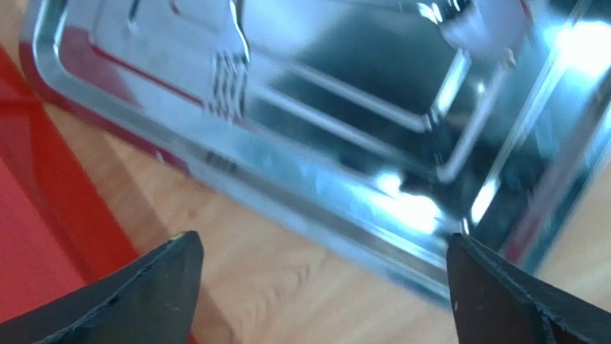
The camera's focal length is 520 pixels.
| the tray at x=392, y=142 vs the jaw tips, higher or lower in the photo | higher |
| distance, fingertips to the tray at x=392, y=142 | 0.156 metres |
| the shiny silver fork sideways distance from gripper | 0.062 metres to the left |
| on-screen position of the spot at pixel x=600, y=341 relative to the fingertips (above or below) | below |
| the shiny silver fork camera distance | 0.315 metres |
